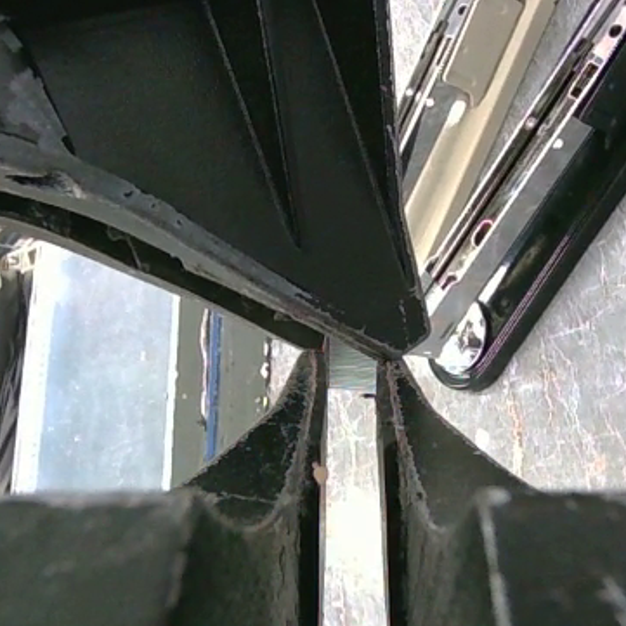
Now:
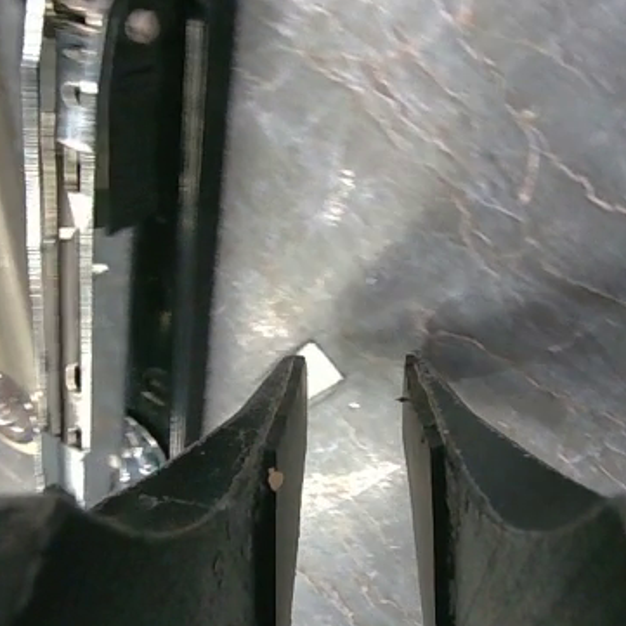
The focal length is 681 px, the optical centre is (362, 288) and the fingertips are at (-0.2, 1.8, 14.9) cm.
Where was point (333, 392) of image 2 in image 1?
out of view
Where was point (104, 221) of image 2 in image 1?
[581, 112]
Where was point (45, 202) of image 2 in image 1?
[545, 97]
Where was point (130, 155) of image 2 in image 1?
[623, 78]
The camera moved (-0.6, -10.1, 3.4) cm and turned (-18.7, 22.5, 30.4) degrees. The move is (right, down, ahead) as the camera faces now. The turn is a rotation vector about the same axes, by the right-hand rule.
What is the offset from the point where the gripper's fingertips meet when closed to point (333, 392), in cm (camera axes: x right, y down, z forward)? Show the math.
Match in image 1: out of view, so can't triangulate
Depth: about 16.6 cm
Right of the camera = (x - centre x) * depth / focal length = (333 - 362) * 16.6 / 681 = -0.7 cm
Down from the camera = (y - centre y) * depth / focal length = (392 - 288) * 16.6 / 681 = 2.5 cm
Offset = (right, down, depth) - fingertips = (-0.7, 2.5, 16.6) - (-0.2, 1.8, 14.9) = (-0.5, 0.7, 1.7) cm
Between the fingers? maybe
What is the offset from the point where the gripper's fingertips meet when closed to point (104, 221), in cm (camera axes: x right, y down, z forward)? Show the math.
Match in image 1: (581, 112)
Lens distortion: small
Corrected for the turn = (581, 112) rotated by (18.7, -22.5, -30.4) degrees = (128, -174)
Shift in y = -174 - 221 = -395 px
Pixels from centre = -174 - 288 = -462 px
Depth = (focal length * move down - pixels from centre * move ahead) / shift = (681 * (-10.1) - (-462) * 3.4) / (-395) = (-6878.1 - (-1570.8)) / (-395) = -5307.3 / (-395) = 13.4 cm
Right of the camera = (x - centre x) * depth / focal length = (104 - 362) * 13.4 / 681 = -5.1 cm
Down from the camera = (y - centre y) * depth / focal length = (221 - 288) * 13.4 / 681 = -1.3 cm
Offset = (right, down, depth) - fingertips = (-5.1, -1.3, 13.4) - (-0.2, 1.8, 14.9) = (-4.9, -3.1, -1.5) cm
Between the fingers? no
